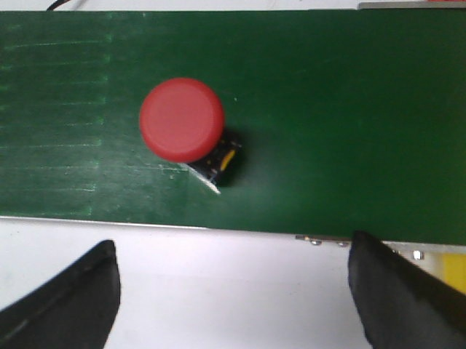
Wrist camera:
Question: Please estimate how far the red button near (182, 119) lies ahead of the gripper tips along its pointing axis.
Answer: About 5.9 centimeters along the axis.

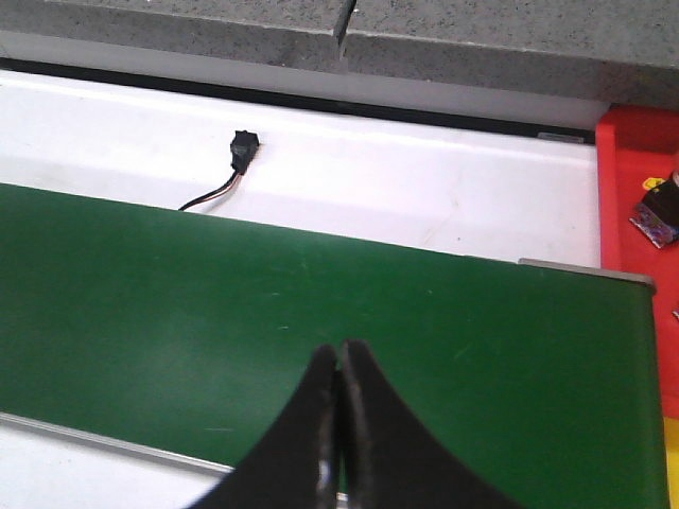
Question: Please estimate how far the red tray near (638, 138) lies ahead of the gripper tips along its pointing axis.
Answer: About 33.9 centimeters along the axis.

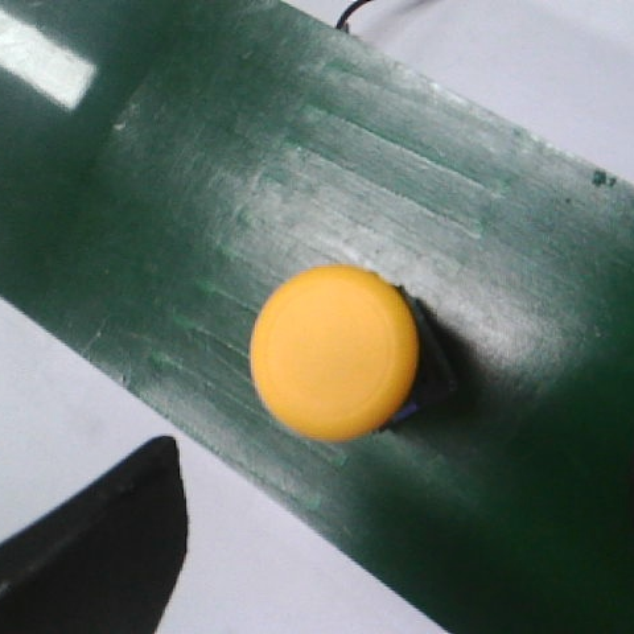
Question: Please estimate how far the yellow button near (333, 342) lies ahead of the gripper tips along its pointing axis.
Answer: About 2.8 centimeters along the axis.

